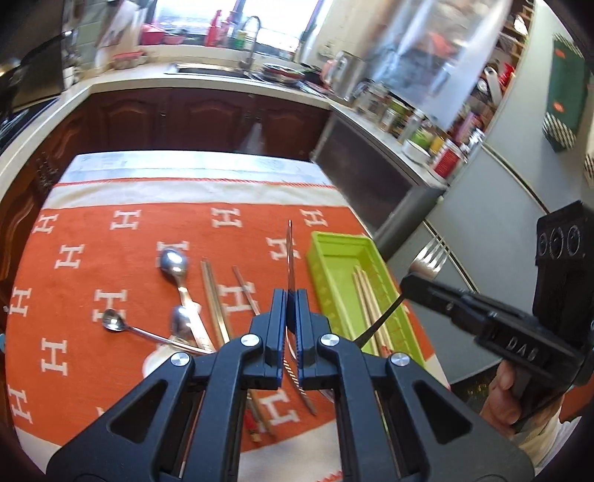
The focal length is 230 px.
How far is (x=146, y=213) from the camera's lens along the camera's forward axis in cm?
32.1

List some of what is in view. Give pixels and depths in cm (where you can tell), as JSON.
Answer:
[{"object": "white dish", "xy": [156, 365]}, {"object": "orange H-patterned cloth", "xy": [111, 267], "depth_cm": 23.8}, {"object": "metal spoon", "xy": [290, 259]}, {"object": "fork", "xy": [428, 261]}, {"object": "small spoon", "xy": [111, 320], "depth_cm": 18.8}, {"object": "large spoon", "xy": [174, 263], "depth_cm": 27.4}]

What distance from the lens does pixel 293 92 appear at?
896mm

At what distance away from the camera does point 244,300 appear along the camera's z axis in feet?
0.941

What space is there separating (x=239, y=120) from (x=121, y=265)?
2.762ft

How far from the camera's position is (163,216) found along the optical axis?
1.083 ft

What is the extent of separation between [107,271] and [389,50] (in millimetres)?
1580

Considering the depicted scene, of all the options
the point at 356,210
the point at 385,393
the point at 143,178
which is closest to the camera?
the point at 385,393

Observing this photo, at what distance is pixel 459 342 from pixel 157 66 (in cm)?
173.5

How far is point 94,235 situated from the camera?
10.01 inches

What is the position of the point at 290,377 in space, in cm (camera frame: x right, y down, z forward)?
(-0.1, 17.2, 23.1)

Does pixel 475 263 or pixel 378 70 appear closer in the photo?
pixel 475 263

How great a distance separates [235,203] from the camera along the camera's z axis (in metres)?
0.410

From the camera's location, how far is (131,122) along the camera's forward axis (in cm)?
66.7

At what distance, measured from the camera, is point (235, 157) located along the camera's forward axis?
1.753ft

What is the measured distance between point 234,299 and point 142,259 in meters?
0.142

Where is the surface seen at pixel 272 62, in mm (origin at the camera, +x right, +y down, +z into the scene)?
(-122, -1108, 1182)

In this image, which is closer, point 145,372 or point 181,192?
point 145,372
